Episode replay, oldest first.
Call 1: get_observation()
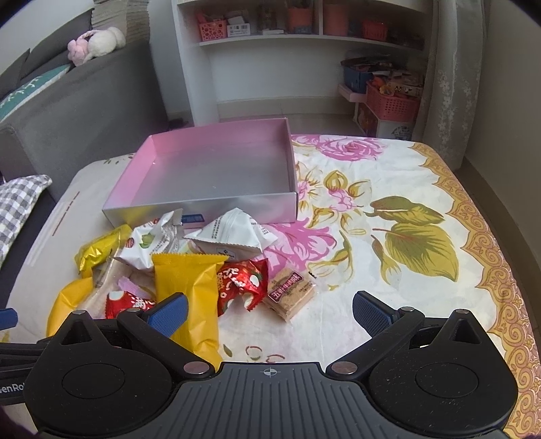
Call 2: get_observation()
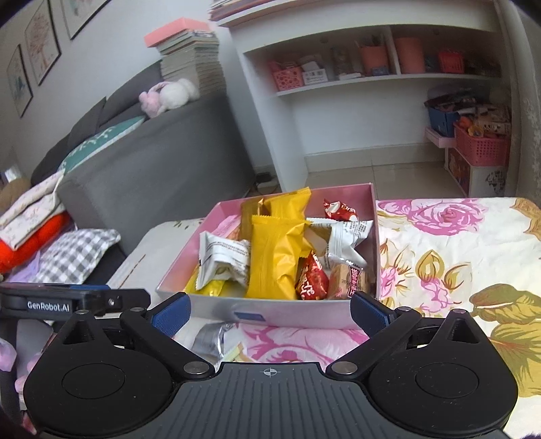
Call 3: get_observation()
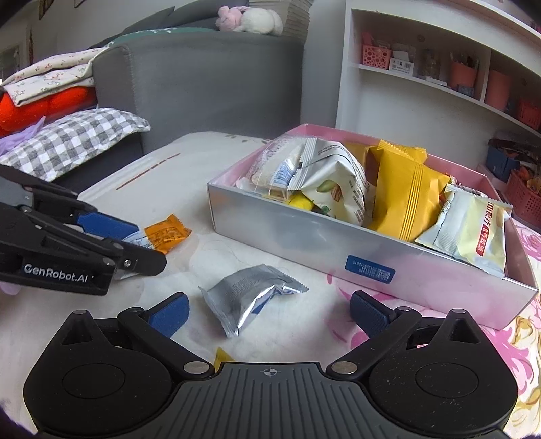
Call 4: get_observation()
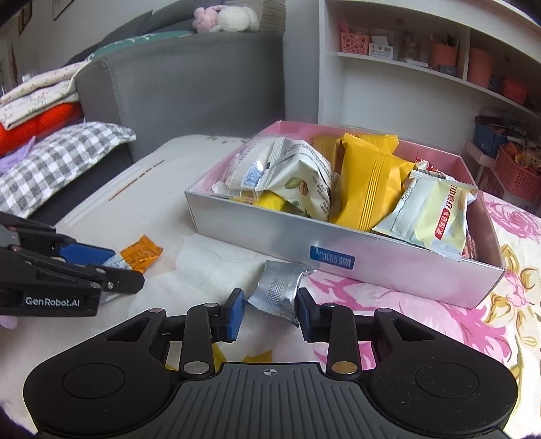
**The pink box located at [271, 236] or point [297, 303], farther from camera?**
pink box located at [271, 236]

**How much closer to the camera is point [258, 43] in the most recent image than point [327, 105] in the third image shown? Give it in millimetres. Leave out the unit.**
315

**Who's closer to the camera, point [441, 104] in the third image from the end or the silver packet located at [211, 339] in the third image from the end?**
silver packet located at [211, 339] in the third image from the end

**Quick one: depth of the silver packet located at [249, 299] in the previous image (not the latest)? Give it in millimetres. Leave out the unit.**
138

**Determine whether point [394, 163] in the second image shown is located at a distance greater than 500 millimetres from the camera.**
Yep

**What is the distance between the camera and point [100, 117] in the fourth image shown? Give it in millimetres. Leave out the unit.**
415

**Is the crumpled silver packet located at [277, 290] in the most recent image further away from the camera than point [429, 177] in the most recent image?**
Nope

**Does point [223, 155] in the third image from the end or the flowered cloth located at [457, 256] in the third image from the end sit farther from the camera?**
point [223, 155] in the third image from the end

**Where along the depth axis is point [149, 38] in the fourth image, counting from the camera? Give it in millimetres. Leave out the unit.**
525

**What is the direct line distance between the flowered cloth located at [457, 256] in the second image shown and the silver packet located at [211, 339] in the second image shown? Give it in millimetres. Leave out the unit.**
294

